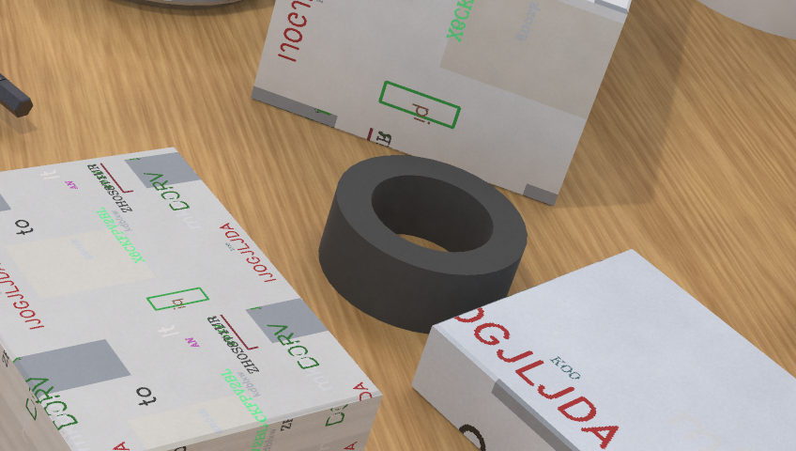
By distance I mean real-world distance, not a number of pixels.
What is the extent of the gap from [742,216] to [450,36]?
110 millimetres

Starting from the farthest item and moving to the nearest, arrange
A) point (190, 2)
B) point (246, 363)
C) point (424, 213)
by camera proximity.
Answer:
point (190, 2) > point (424, 213) > point (246, 363)

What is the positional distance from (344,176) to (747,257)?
128mm

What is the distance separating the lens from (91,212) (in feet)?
1.305

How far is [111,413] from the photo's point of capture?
1.140 ft

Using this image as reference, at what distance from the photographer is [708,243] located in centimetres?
51.1

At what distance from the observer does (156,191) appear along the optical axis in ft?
1.349

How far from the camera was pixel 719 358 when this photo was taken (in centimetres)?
43.1

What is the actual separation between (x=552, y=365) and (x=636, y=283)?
0.156 feet

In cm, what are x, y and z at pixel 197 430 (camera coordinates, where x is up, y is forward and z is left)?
(-4.0, 35.0, 3.9)

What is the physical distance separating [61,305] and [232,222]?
0.176 ft

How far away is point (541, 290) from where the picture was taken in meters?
0.434

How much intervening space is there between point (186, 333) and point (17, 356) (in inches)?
1.45

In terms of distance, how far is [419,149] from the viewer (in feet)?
1.655

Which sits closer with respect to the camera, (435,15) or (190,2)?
(435,15)

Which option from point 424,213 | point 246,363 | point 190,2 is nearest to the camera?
point 246,363

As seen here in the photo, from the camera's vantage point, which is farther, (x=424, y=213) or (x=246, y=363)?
(x=424, y=213)

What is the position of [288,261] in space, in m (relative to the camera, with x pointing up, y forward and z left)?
(-0.009, 0.451, 0.027)

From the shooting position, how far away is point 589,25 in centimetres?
47.4

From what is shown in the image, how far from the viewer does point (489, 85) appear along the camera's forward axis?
48.9cm

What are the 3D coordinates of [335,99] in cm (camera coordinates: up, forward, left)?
(3.5, 50.2, 1.7)

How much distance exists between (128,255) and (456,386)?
8.1 cm

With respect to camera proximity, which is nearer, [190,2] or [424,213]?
[424,213]
